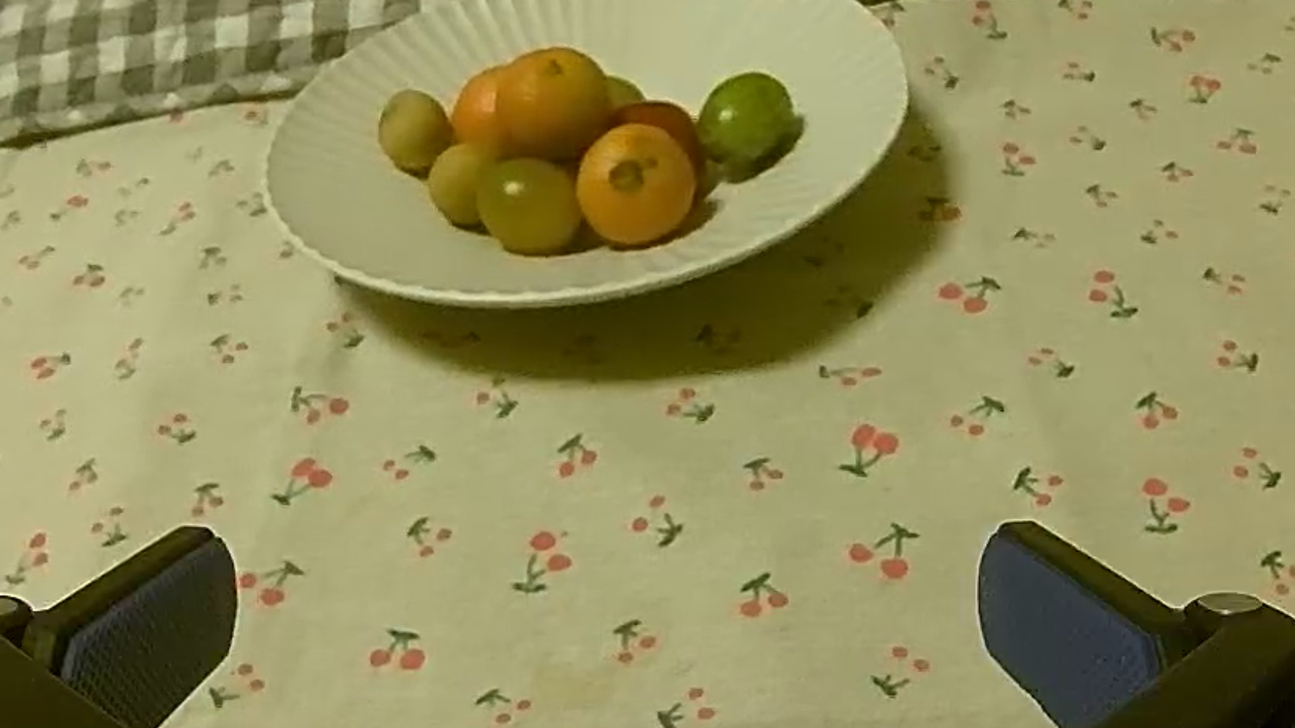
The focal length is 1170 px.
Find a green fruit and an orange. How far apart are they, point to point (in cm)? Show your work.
Green fruit: at (525, 201), depth ≈ 34.3 cm
Orange: at (638, 181), depth ≈ 32.9 cm
Difference in the image plane ≈ 3.3 cm
Depth difference = 34.3 - 32.9 = 1.4 cm
Total distance = sqrt(difference in the image plane^2 + depth difference^2) = sqrt(3.3^2 + 1.4^2) = 3.6 cm
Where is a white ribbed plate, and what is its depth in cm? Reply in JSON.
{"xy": [672, 25], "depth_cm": 43.5}
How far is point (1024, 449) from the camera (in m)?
0.276
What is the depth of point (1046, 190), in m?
0.363
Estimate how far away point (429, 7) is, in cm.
47.4
